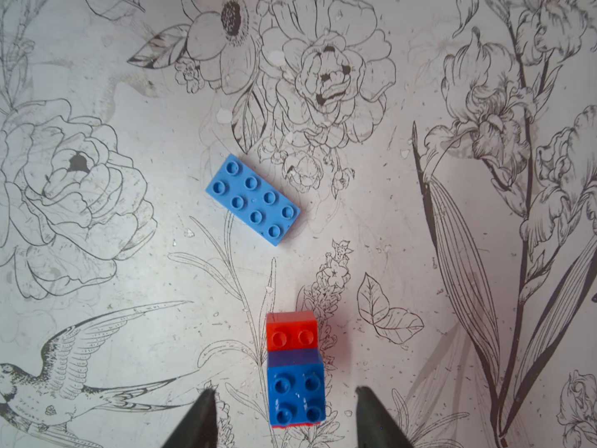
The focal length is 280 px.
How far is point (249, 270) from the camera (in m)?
0.23
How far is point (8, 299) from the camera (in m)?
0.22
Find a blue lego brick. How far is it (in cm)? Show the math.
Location: (239, 188)
Edges: (218, 172), (289, 228)
Size in the image = √((289 - 218)² + (228 - 172)²) = 90 px
Real size ≈ 6.3 cm
Depth = focal length · real size / size in the image = 280 · 6.3 / 90 = 19.6 cm
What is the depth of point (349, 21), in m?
0.21
